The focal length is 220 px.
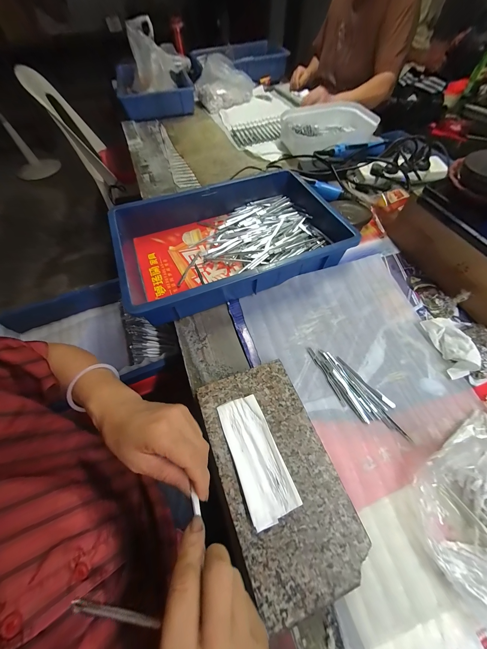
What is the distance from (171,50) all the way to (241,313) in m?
1.423

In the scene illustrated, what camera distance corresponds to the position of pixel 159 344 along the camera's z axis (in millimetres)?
507

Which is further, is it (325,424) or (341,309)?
(341,309)

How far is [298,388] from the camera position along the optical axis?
0.343 meters

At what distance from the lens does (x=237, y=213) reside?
543 millimetres

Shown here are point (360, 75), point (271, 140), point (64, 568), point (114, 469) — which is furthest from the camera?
point (360, 75)

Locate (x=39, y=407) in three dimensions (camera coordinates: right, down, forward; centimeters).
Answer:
(-21.8, 8.9, 23.3)

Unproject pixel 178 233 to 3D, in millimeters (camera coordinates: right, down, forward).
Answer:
(-156, -219, 523)

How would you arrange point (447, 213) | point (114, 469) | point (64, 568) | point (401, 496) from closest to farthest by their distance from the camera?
1. point (64, 568)
2. point (401, 496)
3. point (114, 469)
4. point (447, 213)

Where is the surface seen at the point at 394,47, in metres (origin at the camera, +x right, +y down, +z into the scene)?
(0.523, -0.960, 0.754)

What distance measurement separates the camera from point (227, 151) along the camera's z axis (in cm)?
75.7

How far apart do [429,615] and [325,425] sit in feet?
0.629

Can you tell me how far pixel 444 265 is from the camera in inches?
16.58

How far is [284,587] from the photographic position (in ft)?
0.705

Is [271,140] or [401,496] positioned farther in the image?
[271,140]

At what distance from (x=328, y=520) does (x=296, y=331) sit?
254 mm

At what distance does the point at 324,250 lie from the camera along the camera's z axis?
38.5 cm

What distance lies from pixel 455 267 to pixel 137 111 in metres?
1.217

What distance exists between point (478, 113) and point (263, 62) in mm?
1084

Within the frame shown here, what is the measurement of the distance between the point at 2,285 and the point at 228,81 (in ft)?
6.330

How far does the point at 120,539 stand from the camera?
23.7 cm

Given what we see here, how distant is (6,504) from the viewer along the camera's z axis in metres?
0.176

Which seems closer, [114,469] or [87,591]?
[87,591]
